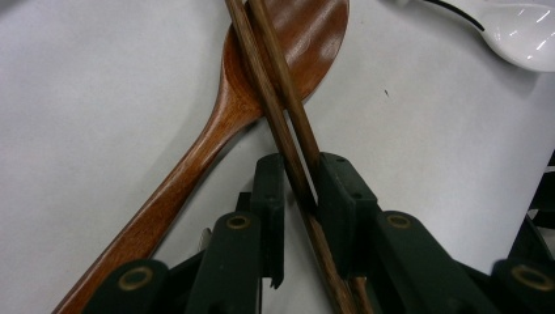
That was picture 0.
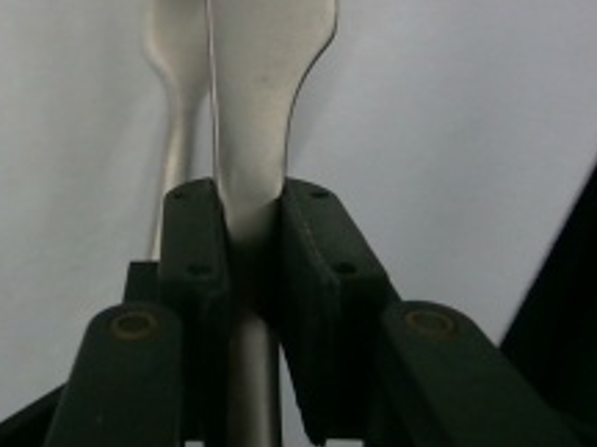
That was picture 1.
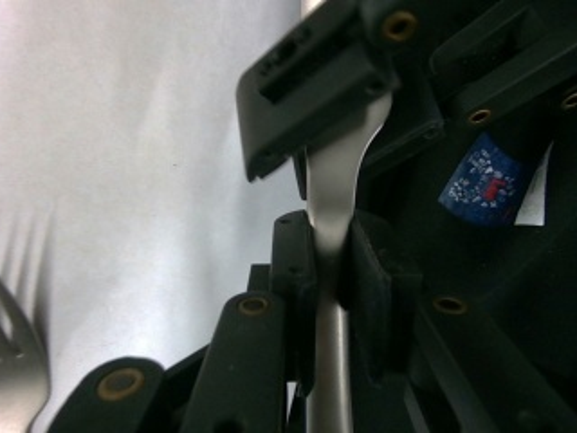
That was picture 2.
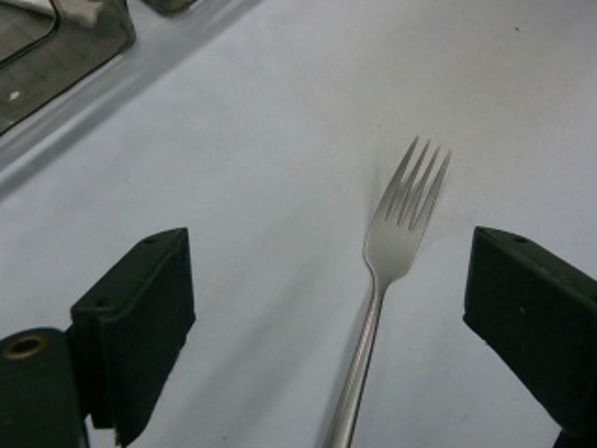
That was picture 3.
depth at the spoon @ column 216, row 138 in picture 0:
10 cm
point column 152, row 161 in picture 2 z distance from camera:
14 cm
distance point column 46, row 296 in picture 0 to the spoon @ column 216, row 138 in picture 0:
7 cm
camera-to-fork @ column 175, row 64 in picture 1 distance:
13 cm
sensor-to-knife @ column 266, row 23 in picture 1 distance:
8 cm
